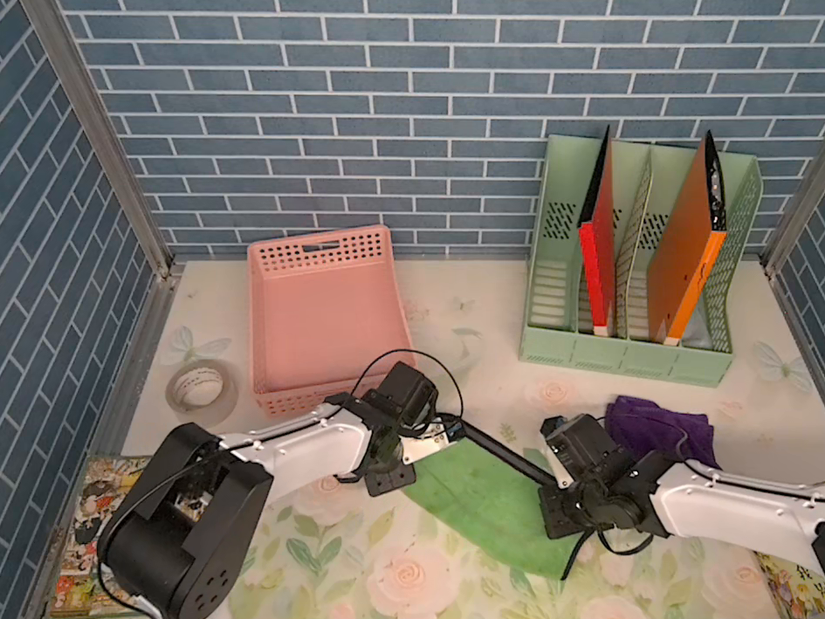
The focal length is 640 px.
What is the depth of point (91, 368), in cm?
103.0
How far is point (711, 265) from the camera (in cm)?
86.8
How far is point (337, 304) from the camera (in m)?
1.141
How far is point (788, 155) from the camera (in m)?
1.095
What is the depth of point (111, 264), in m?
1.108
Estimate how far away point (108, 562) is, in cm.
49.1
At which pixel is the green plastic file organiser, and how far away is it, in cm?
(642, 248), 117.9 cm
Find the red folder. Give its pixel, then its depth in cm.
(598, 212), 87.4 cm
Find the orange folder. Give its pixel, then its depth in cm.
(688, 255), 86.4 cm
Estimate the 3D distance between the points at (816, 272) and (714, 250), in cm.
43.6
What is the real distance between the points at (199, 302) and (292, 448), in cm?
69.7
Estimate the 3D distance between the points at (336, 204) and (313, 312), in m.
0.204
